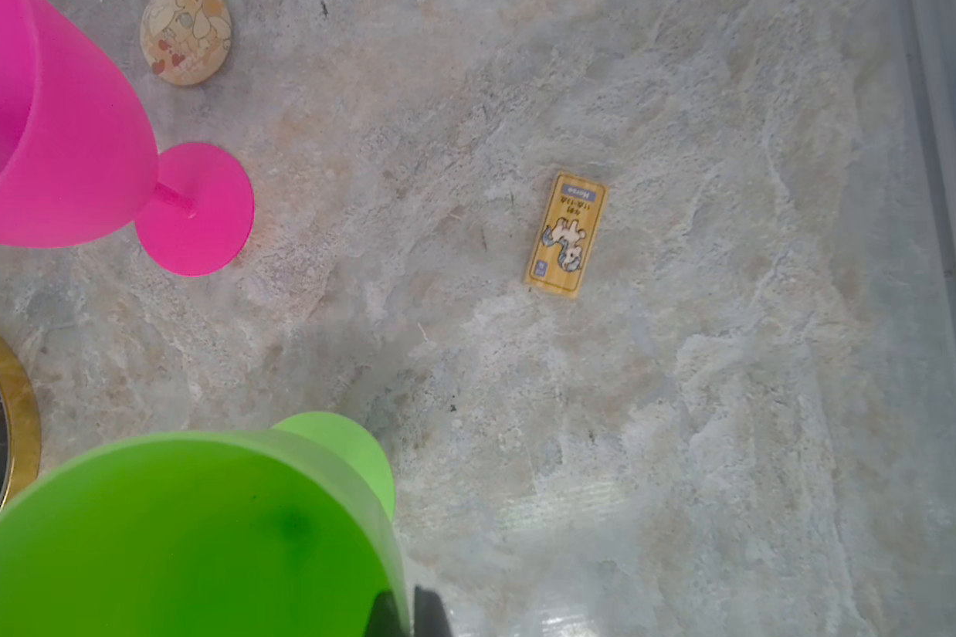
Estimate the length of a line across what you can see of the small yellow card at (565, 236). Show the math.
Real size ≈ 6.0 cm
Opposite edges: (550, 291), (583, 178)
Size in pixels = sqrt((583 - 550)^2 + (291 - 178)^2) = 118 px
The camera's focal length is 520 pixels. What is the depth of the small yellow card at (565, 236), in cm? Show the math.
Depth = focal length * real size / size in pixels = 520 * 6.0 / 118 = 26.4 cm
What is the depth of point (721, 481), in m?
0.28
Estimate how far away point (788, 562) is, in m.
0.28
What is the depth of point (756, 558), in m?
0.28
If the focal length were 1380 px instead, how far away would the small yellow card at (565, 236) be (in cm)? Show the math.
Depth = focal length * real size / size in pixels = 1380 * 6.0 / 118 = 70.2 cm
